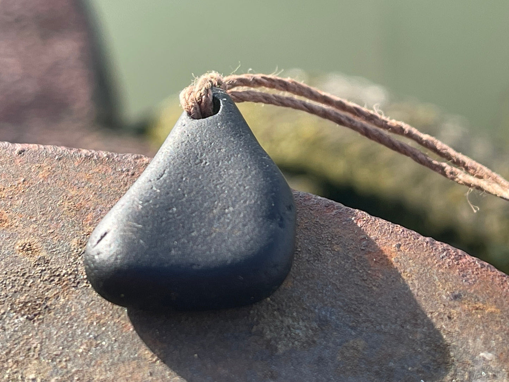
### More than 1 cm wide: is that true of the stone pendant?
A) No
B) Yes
B

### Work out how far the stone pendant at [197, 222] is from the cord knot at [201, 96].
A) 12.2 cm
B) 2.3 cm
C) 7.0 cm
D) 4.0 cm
B

